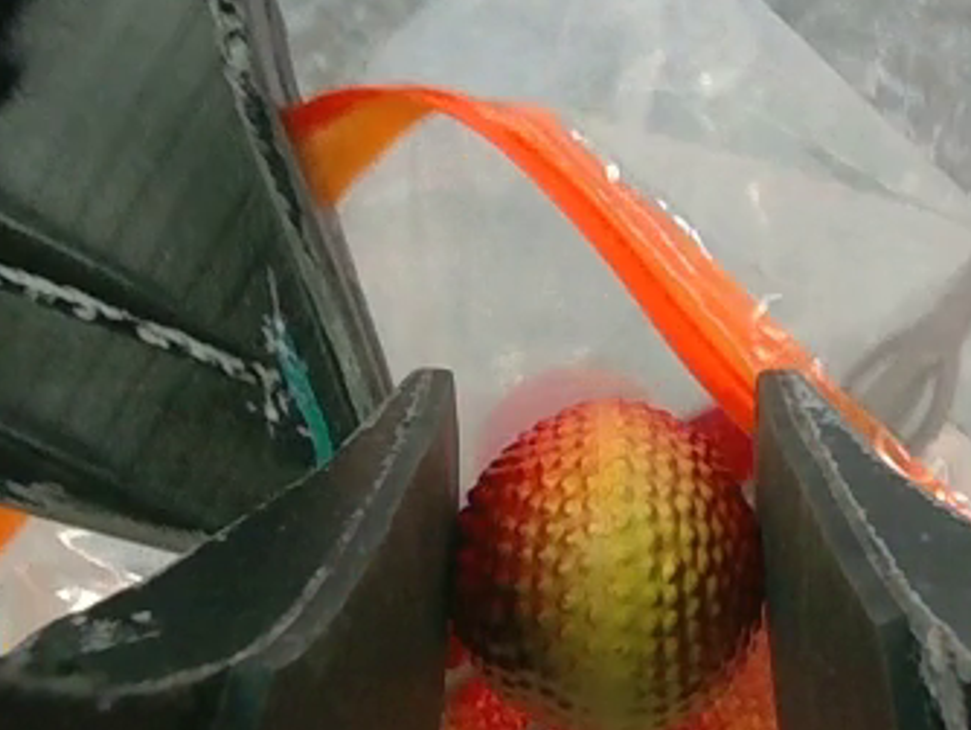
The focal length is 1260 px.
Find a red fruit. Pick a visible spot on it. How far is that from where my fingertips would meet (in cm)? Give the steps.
Where the fingertips would meet: at (611, 393), depth: about 15.0 cm
Red fruit: at (609, 524), depth: about 12.7 cm
Ahead = object depth - fingertip depth = 12.7 - 15.0 = -2.3 cm
Right of the fingertips: about 0.0 cm
Down from the fingertips: about 1.1 cm
Distance = sqrt(ahead^2 + right^2 + down^2) = sqrt((-2.3)^2 + 0.0^2 + 1.1^2) = 2.5 cm
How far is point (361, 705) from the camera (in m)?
0.08
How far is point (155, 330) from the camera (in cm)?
13.6
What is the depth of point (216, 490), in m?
0.15
